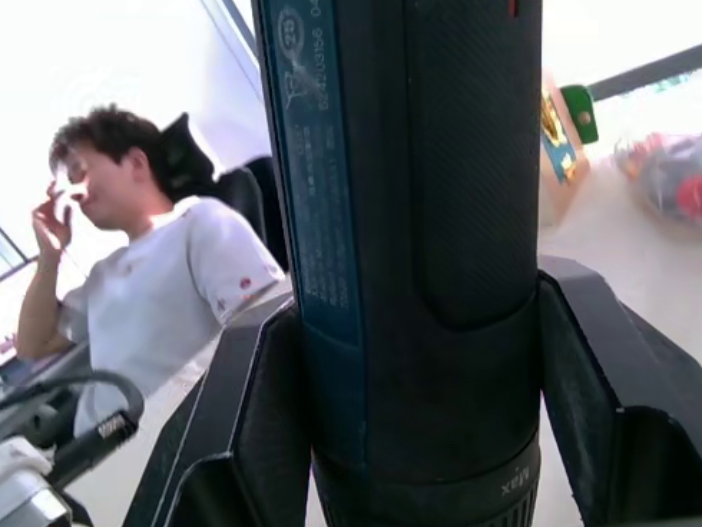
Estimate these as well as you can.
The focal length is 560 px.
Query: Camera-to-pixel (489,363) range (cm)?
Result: 7.5cm
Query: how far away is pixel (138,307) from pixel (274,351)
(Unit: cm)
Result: 100.1cm
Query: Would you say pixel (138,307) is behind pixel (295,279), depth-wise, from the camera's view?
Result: yes
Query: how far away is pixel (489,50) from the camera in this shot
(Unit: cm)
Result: 6.2cm
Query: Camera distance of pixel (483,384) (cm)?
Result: 7.6cm
